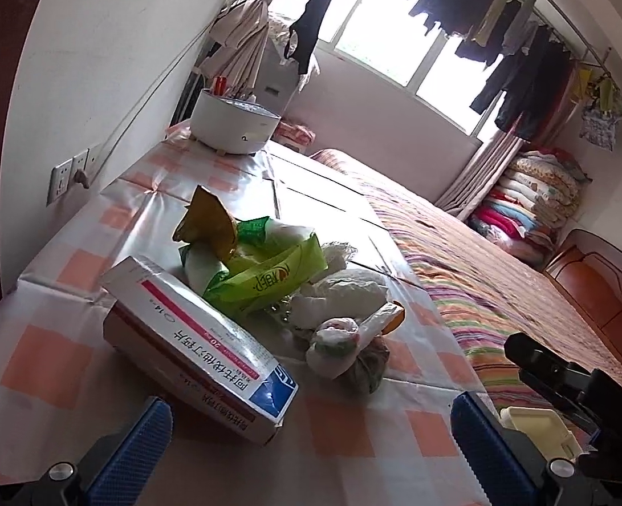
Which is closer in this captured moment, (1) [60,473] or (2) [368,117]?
(1) [60,473]

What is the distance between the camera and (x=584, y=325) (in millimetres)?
1658

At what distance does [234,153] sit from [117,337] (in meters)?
0.626

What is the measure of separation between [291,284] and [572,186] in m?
3.045

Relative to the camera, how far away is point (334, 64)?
246.4 cm

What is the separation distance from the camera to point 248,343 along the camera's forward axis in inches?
9.05

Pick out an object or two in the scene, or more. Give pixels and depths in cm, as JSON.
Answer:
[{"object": "green wrapper", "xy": [266, 272], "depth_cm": 29.2}, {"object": "yellow wrapper", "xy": [206, 221], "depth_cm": 31.1}, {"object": "knotted plastic bag", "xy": [346, 347], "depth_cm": 25.2}, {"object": "socket", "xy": [63, 177], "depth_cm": 61.9}, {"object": "checked tablecloth", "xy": [363, 475], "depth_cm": 22.0}, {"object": "cream bin", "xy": [540, 424], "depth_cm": 44.4}]

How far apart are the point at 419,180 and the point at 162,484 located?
10.345 feet

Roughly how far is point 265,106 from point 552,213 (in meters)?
2.361

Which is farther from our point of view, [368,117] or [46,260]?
[368,117]

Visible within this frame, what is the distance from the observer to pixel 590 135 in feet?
7.060

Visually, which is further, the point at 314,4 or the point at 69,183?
the point at 314,4

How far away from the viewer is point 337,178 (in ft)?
3.455

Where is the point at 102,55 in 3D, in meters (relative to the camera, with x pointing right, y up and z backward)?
(-0.431, 0.434, -0.557)

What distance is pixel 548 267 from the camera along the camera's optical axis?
2323mm

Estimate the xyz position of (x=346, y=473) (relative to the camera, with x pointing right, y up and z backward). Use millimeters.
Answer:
(26, -158, -216)

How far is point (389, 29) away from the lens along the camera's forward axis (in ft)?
7.808

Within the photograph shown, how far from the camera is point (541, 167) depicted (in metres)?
2.398
